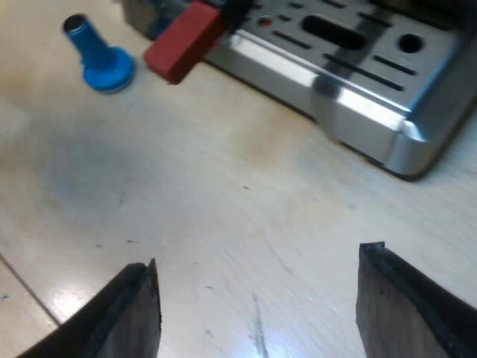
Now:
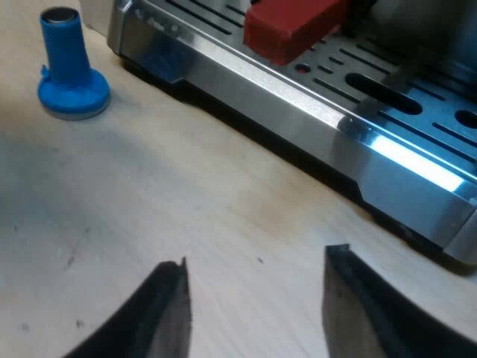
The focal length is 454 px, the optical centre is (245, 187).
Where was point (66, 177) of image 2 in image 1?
[112, 141]
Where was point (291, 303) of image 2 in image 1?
[266, 216]
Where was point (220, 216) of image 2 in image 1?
[218, 156]
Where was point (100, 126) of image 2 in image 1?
[130, 94]
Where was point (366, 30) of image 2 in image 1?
out of view
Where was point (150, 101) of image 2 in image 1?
hidden
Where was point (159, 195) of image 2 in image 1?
[174, 145]
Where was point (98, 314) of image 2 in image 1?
[140, 236]
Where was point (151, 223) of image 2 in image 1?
[170, 169]
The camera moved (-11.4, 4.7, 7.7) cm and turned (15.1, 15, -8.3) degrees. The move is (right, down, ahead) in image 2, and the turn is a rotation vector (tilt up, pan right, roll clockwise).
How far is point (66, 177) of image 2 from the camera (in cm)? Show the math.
In image 1: (112, 141)
Lens distortion: small
Without the rotation = (112, 141) rotated by (-15.1, -15, 8.3) degrees = (-32, 233)
Parallax in x = -32 - 66 = -98 px
Pixels from centre = -32 - 245 = -277 px
Depth = (focal length × move right - pixels from centre × move ahead) / parallax = (454 × (-11.4) - (-277) × 7.7) / (-98) = (-5175.6 - (-2132.9)) / (-98) = -3042.7 / (-98) = 31.0 cm
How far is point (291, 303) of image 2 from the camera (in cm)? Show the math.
In image 1: (266, 216)
Lens distortion: small
Without the rotation = (266, 216) rotated by (-15.1, -15, 8.3) degrees = (129, 338)
Parallax in x = 129 - 291 = -162 px
Pixels from centre = 129 - 245 = -116 px
Depth = (focal length × move right - pixels from centre × move ahead) / parallax = (454 × (-11.4) - (-116) × 7.7) / (-162) = (-5175.6 - (-893.2)) / (-162) = -4282.4 / (-162) = 26.4 cm
